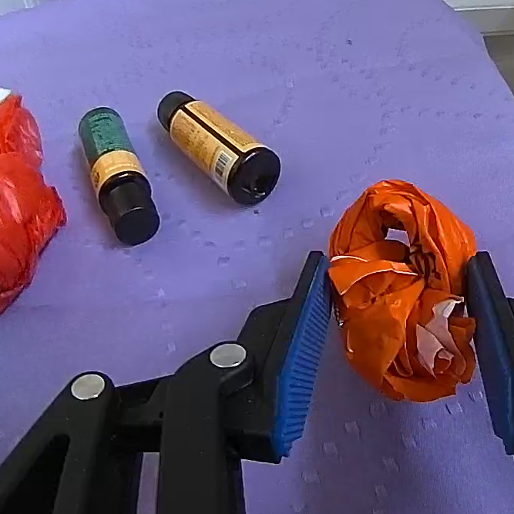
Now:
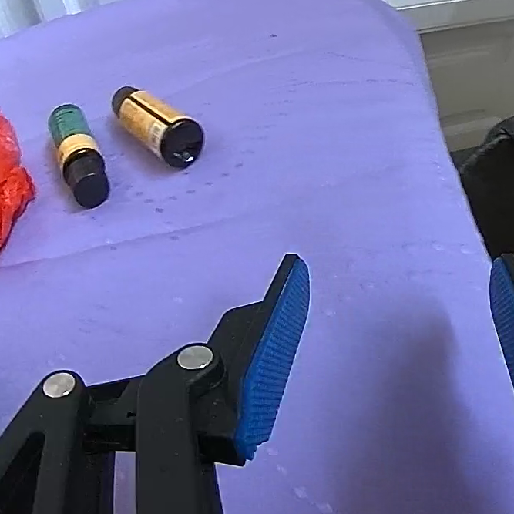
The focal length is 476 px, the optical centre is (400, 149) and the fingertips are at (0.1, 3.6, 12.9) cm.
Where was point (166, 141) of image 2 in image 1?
[236, 174]
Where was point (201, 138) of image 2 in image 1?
[277, 170]
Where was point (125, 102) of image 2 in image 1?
[178, 113]
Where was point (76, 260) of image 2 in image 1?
[118, 316]
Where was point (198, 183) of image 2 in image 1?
[273, 227]
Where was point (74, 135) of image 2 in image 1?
[114, 151]
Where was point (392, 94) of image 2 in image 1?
[500, 133]
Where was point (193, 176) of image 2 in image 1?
[266, 218]
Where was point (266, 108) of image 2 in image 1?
[353, 135]
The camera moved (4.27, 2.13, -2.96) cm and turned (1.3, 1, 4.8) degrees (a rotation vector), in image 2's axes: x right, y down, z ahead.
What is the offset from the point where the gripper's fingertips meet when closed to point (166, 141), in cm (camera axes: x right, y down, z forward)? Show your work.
Same point in image 1: (236, 174)
Lens distortion: too large to triangulate
Depth by eye ≈ 19.1 cm
Right of the camera ≈ -10.3 cm
Down from the camera ≈ -0.4 cm
Offset = (right, down, depth) − fingertips = (-10.3, -0.4, 19.1) − (0.1, 3.6, 12.9) = (-10.4, -4.0, 6.2) cm
Between the fingers? no
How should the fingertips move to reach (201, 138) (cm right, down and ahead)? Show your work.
Same point in image 1: (277, 170)
Lens distortion: too large to triangulate
Depth by eye ≈ 20.5 cm
Right of the camera ≈ -9.1 cm
Down from the camera ≈ -0.5 cm
Offset = (right, down, depth) − fingertips = (-9.1, -0.5, 20.5) − (0.1, 3.6, 12.9) = (-9.2, -4.1, 7.6) cm
Between the fingers? no
